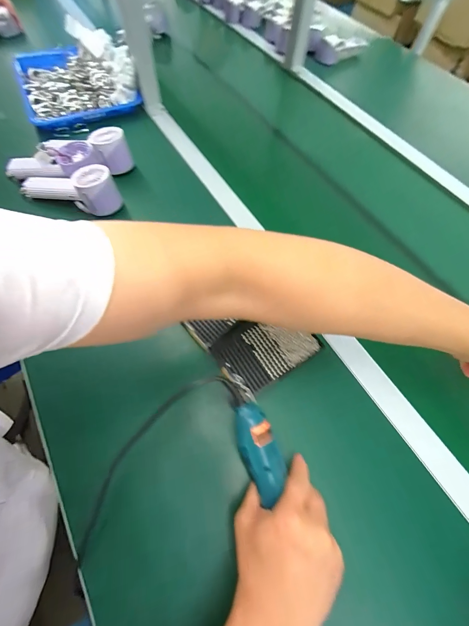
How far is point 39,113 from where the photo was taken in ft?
2.03

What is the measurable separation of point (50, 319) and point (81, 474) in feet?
0.91

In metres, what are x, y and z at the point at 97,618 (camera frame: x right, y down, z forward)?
(-0.136, 0.303, 0.269)

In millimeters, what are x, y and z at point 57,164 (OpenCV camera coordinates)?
(-322, -270, 495)

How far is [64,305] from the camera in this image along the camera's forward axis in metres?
0.17

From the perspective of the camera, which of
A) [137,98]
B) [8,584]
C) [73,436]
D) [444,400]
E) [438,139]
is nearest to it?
[8,584]

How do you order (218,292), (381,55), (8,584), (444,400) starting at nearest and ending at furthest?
(218,292) → (8,584) → (444,400) → (381,55)

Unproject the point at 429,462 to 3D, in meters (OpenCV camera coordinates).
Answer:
(0.251, 0.192, 0.350)

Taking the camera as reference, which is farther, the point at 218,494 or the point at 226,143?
the point at 226,143

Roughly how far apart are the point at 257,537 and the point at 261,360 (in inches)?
7.57

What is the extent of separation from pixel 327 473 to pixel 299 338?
293mm

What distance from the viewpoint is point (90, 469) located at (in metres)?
0.35

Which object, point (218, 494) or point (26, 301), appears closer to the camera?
point (26, 301)

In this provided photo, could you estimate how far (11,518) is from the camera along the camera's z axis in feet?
0.93

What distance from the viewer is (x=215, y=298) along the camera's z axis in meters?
0.23

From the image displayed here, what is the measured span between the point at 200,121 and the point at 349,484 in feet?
3.97

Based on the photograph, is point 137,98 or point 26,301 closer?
point 26,301

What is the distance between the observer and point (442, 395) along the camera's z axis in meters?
0.47

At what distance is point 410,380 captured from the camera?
0.50m

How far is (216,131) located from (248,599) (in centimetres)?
126.1

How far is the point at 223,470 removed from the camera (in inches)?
13.67

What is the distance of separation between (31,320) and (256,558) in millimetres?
265

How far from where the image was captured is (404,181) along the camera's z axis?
2.955 ft
